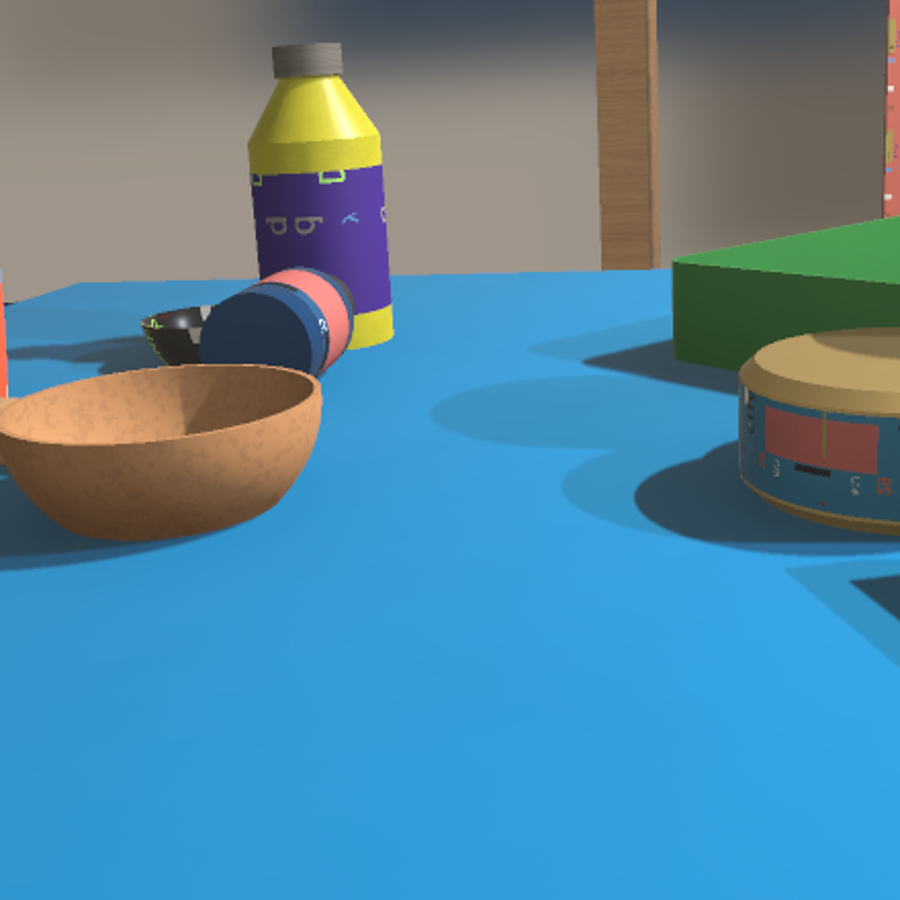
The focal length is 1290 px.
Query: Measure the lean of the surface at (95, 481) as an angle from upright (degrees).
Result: roughly 14°
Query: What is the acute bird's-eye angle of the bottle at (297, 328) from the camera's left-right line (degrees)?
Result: roughly 80°
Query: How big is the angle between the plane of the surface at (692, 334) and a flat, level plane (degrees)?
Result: roughly 90°
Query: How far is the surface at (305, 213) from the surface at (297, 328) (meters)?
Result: roughly 0.10 meters
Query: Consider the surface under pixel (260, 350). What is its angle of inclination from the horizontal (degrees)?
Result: roughly 90°
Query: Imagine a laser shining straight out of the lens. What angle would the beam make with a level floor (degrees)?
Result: roughly 16°
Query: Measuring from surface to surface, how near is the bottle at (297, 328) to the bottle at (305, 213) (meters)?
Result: roughly 0.01 meters
